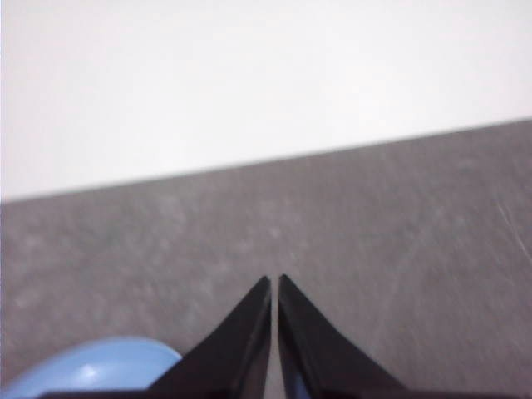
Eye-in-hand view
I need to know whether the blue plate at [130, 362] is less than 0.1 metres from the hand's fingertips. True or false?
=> false
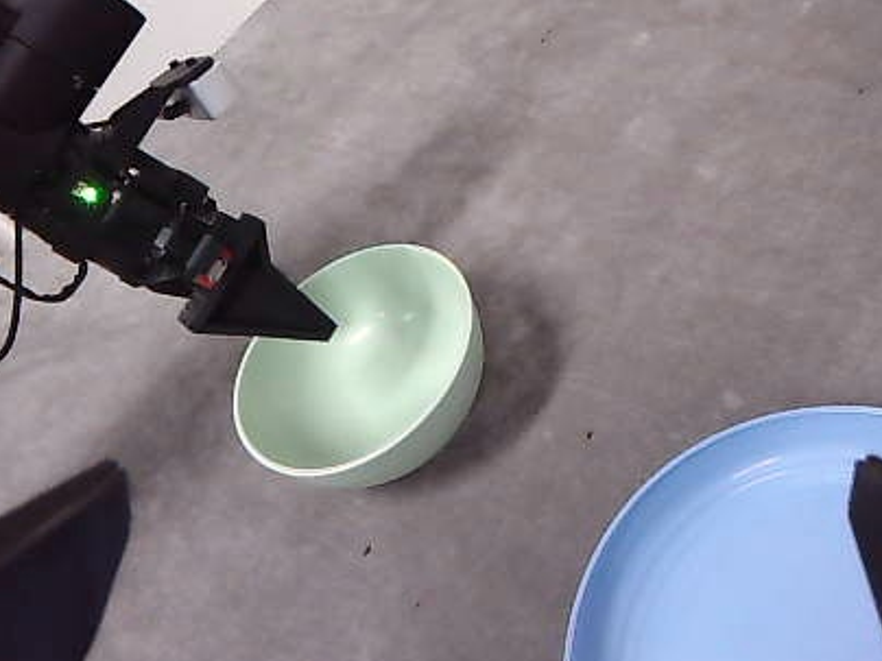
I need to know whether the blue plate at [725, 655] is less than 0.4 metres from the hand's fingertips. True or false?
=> true
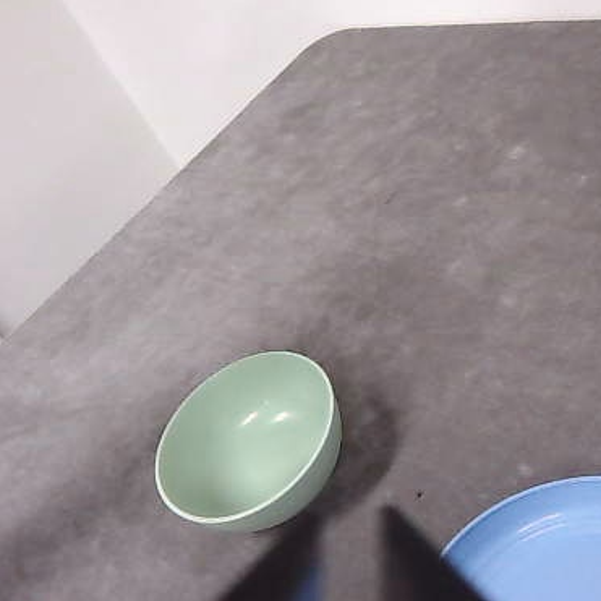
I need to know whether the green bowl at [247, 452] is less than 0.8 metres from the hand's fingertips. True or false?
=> true
